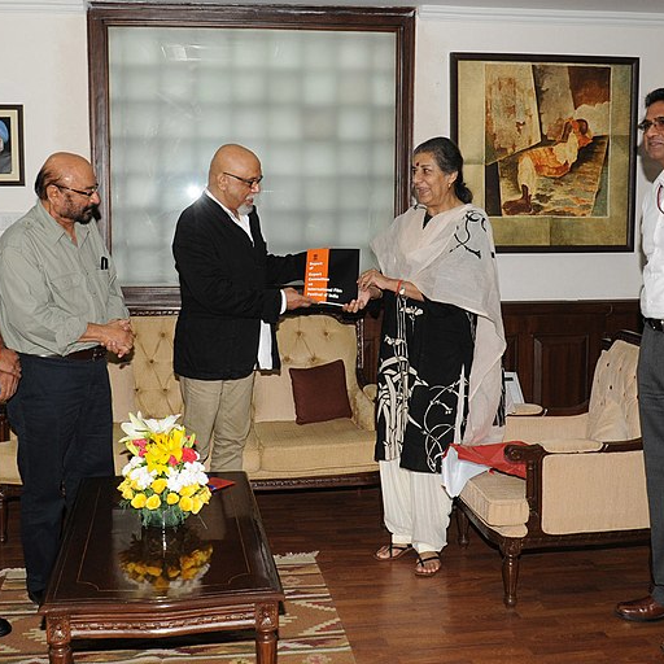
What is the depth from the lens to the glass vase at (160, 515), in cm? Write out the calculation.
Edges: (140, 518), (190, 514)
Actual size across the view ≈ 16.4 cm
Apparent size = √((190 − 140)² + (518 − 514)²) = 50 px
Focal length ≈ 990 px
Depth = focal length × actual size ÷ apparent size = 990 × 16.4 ÷ 50 = 324.7 cm
